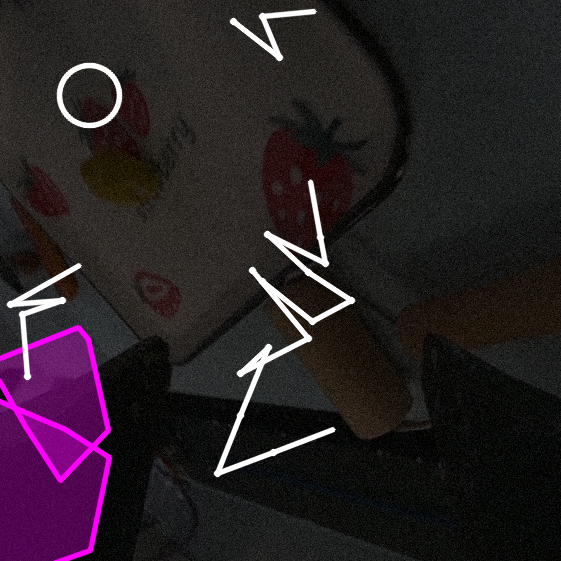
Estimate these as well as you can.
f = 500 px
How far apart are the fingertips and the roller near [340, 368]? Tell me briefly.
Around 4.9 inches to the roller near [340, 368].
